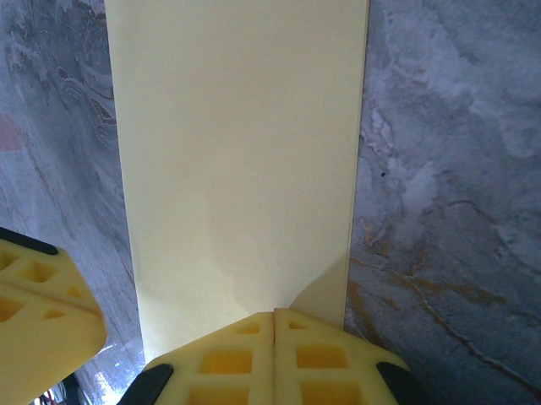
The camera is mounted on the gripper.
Teleop check — nudging the hand 0.9 cm forward, would it still be short of the paper near (237,93)? Answer yes or no.
Answer: yes
You're looking through the wrist camera. How would you move to aim straight at the paper near (237,93)? [centimeters] Reply in plain English.
Answer: The gripper is lined up with the paper near (237,93) once it moves 1.0 cm left and 6.1 cm up.
